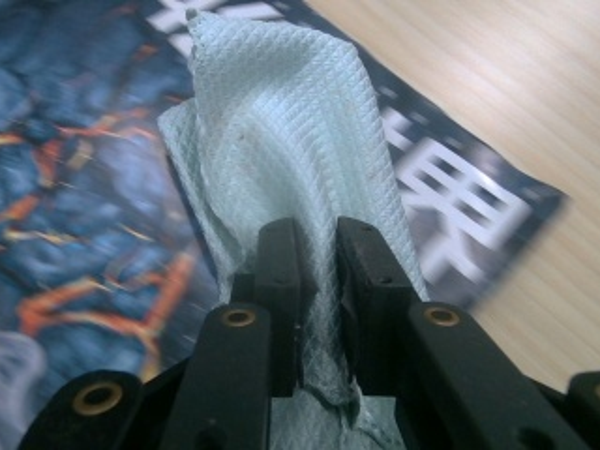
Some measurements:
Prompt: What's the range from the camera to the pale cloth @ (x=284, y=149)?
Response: Roughly 9.6 cm.

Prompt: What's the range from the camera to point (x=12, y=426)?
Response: Roughly 9.0 cm.

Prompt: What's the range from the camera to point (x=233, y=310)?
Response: Roughly 6.8 cm.

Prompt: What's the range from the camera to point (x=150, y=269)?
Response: Roughly 11.0 cm.

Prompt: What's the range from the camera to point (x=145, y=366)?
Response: Roughly 10.0 cm.

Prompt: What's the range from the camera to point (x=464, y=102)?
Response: Roughly 16.6 cm.

